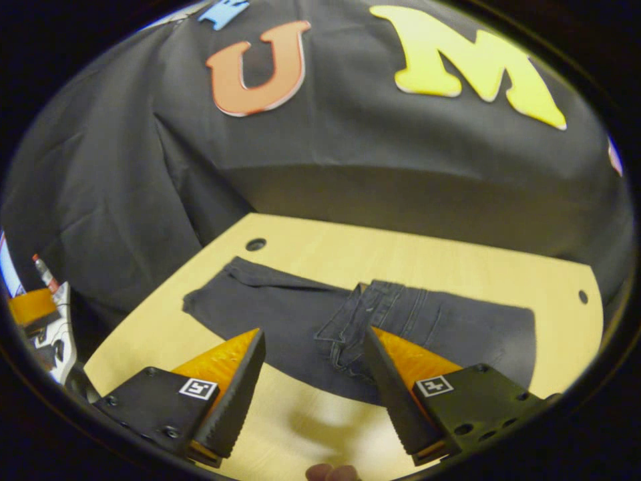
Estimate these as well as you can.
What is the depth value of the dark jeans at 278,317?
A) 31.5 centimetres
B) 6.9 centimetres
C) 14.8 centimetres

A

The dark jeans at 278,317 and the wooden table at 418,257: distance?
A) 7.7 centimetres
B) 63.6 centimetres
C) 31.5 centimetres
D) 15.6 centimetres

C

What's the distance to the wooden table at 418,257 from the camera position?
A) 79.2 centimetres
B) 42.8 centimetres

B

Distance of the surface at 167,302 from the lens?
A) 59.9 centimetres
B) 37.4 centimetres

B

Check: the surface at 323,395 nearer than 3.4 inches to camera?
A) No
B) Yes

A

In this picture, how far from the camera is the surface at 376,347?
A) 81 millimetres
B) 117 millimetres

B

